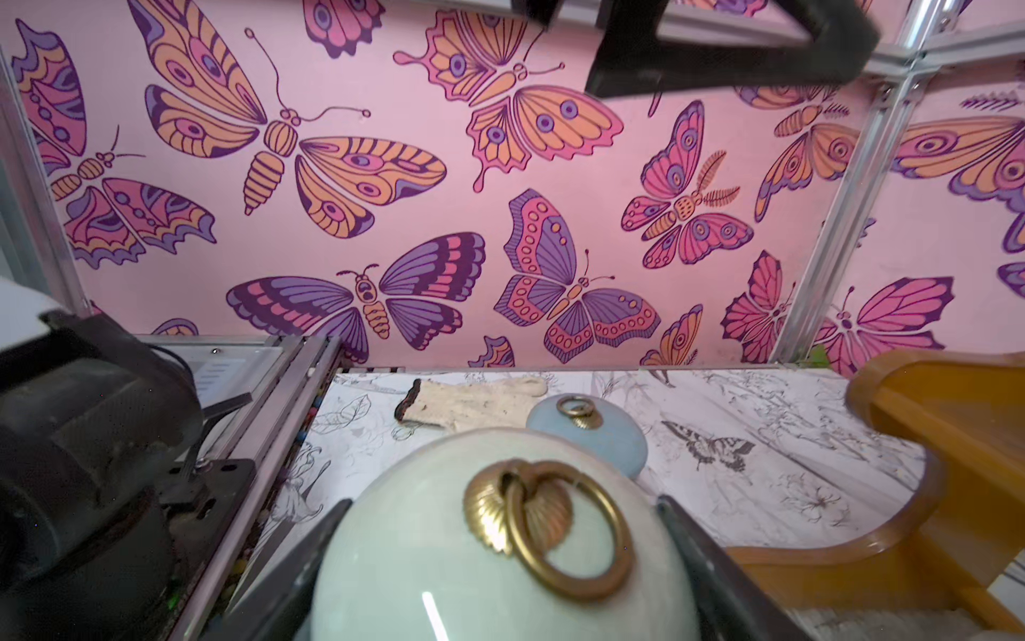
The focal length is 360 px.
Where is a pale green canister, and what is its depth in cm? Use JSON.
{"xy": [443, 554], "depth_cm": 6.3}
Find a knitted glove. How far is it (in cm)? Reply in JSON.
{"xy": [471, 402], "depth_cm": 37.9}
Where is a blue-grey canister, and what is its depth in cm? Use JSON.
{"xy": [605, 444], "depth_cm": 22.5}
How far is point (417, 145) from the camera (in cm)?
42.3
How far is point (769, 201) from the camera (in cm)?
52.6
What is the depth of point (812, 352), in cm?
60.1
